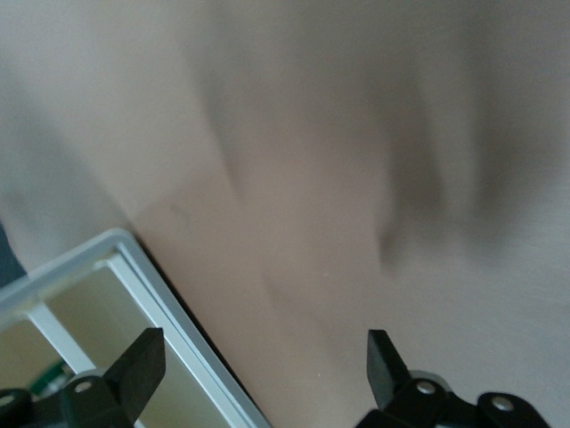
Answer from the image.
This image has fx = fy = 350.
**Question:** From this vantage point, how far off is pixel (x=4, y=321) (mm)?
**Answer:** 238 mm.

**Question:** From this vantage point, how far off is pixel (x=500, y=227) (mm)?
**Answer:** 134 mm.

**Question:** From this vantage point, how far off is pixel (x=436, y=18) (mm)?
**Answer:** 114 mm.

